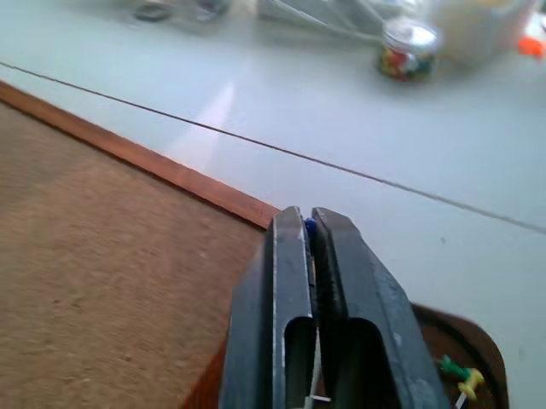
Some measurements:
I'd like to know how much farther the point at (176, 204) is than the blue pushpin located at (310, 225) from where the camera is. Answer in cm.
by 15.2 centimeters

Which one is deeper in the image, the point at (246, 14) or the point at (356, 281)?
The point at (246, 14) lies farther out.

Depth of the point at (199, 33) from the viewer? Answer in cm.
I'd say 39.3 centimeters.

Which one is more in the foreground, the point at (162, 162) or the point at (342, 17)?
The point at (162, 162), it seems.

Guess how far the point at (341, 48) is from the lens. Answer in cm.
It's 37.1 centimeters away.

